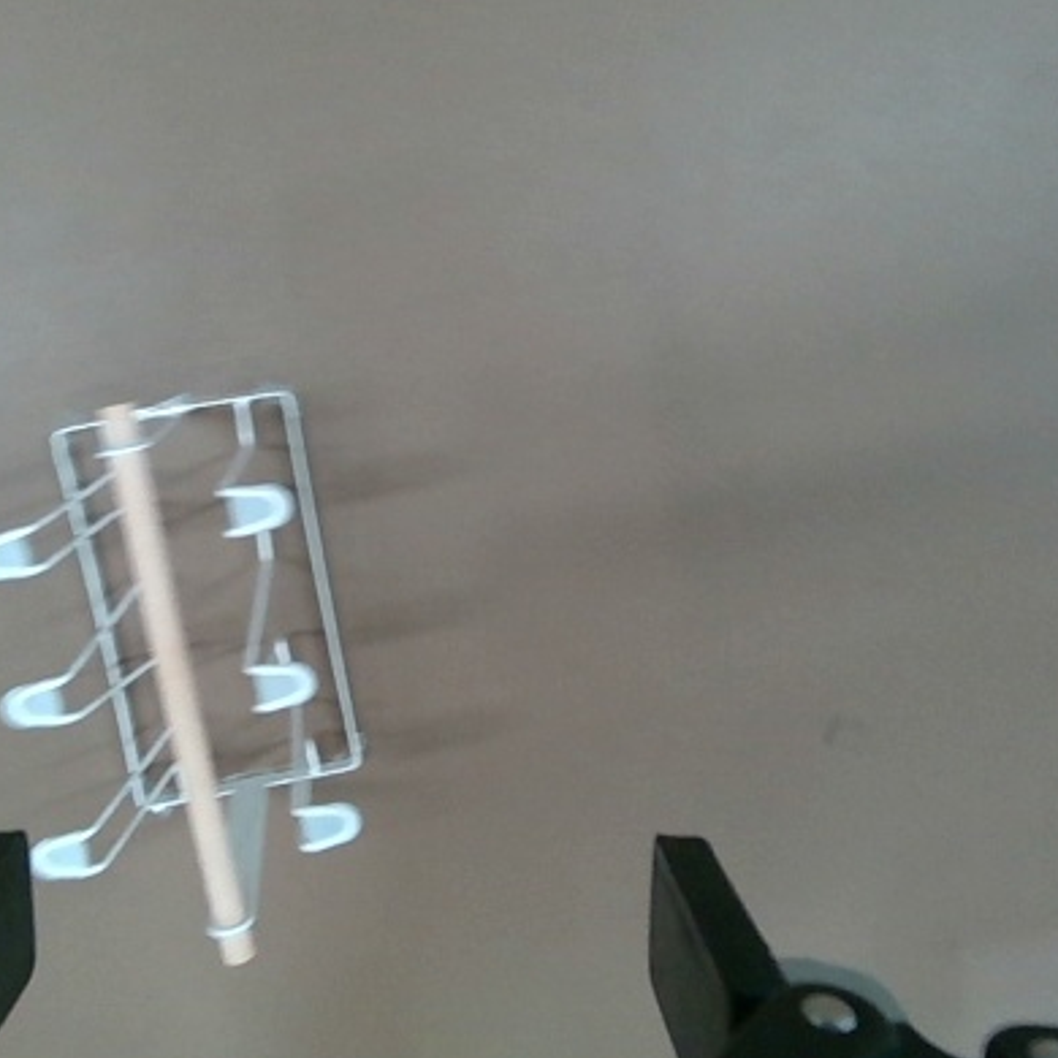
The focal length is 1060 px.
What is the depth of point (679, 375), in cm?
61.5
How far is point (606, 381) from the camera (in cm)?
61.1
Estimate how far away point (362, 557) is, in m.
0.615
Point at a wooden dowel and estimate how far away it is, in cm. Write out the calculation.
Pixel: (136, 497)
Edge pixels: (116, 408), (238, 965)
Size in pixels = √((238 − 116)² + (965 − 408)²) = 570 px
True size ≈ 24.7 cm
Depth = focal length × true size ÷ size in pixels = 1060 × 24.7 ÷ 570 = 45.9 cm
